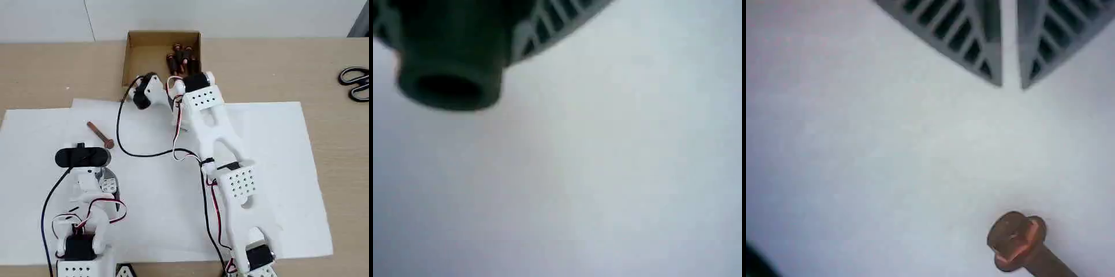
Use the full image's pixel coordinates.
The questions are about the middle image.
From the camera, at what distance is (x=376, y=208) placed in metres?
0.155

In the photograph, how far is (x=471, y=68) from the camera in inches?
2.49

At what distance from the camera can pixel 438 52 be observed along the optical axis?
0.061 m

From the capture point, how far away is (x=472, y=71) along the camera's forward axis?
0.064m

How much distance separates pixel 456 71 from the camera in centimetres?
6.3

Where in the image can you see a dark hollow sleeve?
(448,78)

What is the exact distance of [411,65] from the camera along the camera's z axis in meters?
0.062

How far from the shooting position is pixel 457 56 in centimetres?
6.2
